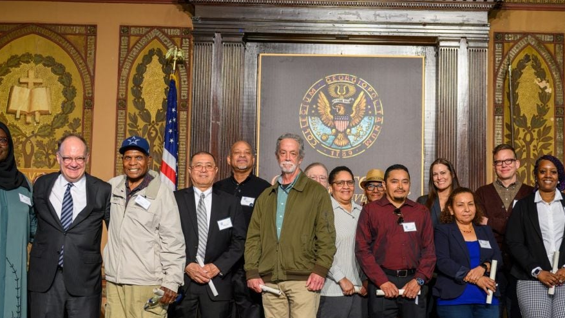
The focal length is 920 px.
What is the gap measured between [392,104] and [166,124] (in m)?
2.02

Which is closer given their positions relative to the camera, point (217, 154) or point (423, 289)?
point (423, 289)

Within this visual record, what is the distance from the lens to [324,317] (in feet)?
20.6

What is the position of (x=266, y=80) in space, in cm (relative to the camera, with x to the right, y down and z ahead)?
(-14, -72, 840)

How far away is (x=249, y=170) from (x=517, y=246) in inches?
79.1

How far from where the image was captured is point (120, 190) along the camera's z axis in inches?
239

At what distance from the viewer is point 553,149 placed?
824 cm

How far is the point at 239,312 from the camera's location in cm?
651

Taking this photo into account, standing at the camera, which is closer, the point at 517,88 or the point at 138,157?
the point at 138,157

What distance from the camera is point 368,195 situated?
263 inches

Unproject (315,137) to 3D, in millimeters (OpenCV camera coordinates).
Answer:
(298, -198, 8326)

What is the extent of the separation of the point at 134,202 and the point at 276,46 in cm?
295

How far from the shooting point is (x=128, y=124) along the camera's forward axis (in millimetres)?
8521

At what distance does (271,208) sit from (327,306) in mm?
770

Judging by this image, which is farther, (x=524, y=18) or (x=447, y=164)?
(x=524, y=18)

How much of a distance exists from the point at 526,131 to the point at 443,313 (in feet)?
9.14

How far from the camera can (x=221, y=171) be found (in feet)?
26.8

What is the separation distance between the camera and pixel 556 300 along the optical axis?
19.9 ft

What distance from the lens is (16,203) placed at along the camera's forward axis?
593 cm

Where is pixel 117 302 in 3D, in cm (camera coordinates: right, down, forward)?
(-103, 90, 595)

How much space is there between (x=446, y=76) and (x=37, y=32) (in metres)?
3.75
